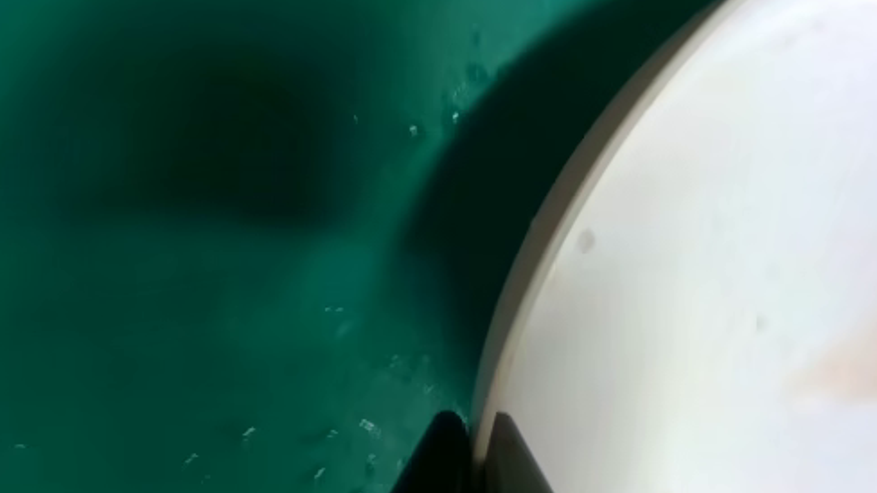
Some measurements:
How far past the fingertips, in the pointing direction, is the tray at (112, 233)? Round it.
Approx. 0.03 m.

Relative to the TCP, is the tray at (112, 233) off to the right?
No.

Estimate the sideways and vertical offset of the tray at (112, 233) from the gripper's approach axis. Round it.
Left: 0.07 m, up: 0.02 m.

